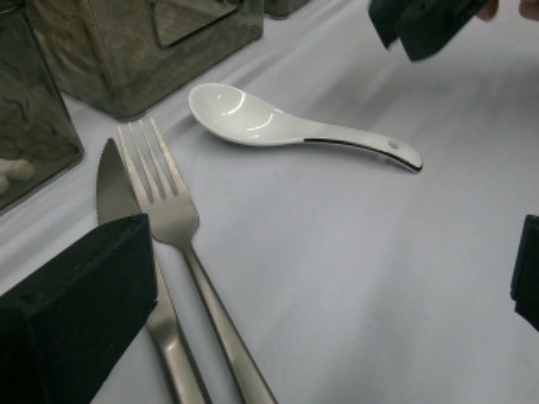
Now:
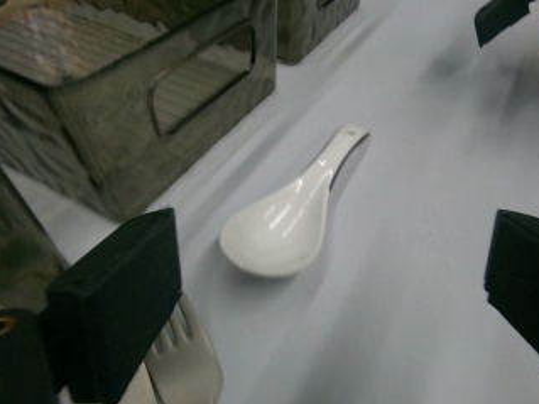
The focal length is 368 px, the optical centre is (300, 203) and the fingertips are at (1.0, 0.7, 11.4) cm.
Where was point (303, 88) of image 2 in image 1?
[286, 38]
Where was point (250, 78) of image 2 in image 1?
[239, 20]
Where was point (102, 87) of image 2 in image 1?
out of view
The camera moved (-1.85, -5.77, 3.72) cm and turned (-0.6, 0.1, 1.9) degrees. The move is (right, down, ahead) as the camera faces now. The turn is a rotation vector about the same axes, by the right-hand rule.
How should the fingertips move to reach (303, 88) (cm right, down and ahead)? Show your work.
Match in image 1: (286, 38)
Lens distortion: small
Without the rotation = (286, 38) rotated by (0.6, -0.1, -1.9) degrees = (280, 34)
Parallax in y = 34 − 88 = -54 px
Pixels from centre = 34 − 203 = -169 px
Depth = (focal length × move down − pixels from centre × move ahead) / parallax = (368 × (-5.77) − (-169) × 3.72) / (-54) = (-2123.36 − (-628.68)) / (-54) = -1494.68 / (-54) = 27.7 cm
Right of the camera = (x − centre x) × depth / focal length = (303 − 300) × 27.7 / 368 = 0.2 cm
Down from the camera = (y − centre y) × depth / focal length = (88 − 203) × 27.7 / 368 = -8.7 cm
From the fingertips = (right, down, depth) − fingertips = (0.2, -8.7, 27.7) − (1.0, 0.7, 11.4) = (-0.8, -9.4, 16.3) cm
Is that point where the fingertips would close? no
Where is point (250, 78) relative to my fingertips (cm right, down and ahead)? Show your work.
Match in image 1: (239, 20)
Lens distortion: small
Without the rotation = (239, 20) rotated by (0.6, -0.1, -1.9) degrees = (232, 17)
Parallax in y = 17 − 78 = -61 px
Pixels from centre = 17 − 203 = -186 px
Depth = (focal length × move down − pixels from centre × move ahead) / parallax = (368 × (-5.77) − (-186) × 3.72) / (-61) = (-2123.36 − (-691.92)) / (-61) = -1431.44 / (-61) = 23.5 cm
Right of the camera = (x − centre x) × depth / focal length = (250 − 300) × 23.5 / 368 = -3.2 cm
Down from the camera = (y − centre y) × depth / focal length = (78 − 203) × 23.5 / 368 = -8.0 cm
From the fingertips = (right, down, depth) − fingertips = (-3.2, -8.0, 23.5) − (1.0, 0.7, 11.4) = (-4.2, -8.7, 12.1) cm
Is that point where the fingertips would close? no
